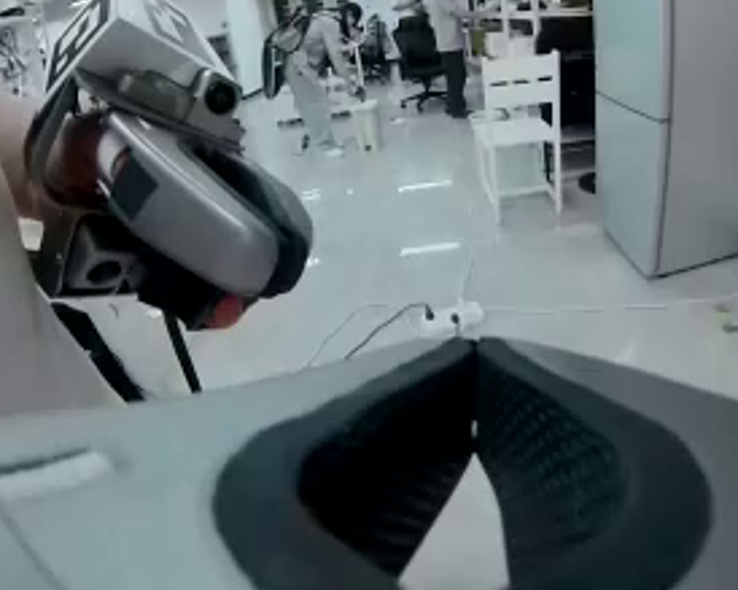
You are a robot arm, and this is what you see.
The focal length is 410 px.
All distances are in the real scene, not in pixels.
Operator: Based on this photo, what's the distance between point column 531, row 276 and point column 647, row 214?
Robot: about 0.55 m
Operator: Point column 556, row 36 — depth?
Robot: about 1.84 m
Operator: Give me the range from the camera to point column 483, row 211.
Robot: about 2.18 m
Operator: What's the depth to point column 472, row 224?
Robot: about 2.09 m
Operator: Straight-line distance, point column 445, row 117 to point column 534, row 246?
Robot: about 2.51 m
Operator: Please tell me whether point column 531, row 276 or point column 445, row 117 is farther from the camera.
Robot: point column 445, row 117
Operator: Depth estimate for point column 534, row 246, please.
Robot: about 1.82 m
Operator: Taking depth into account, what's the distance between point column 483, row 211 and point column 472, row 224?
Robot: about 0.15 m
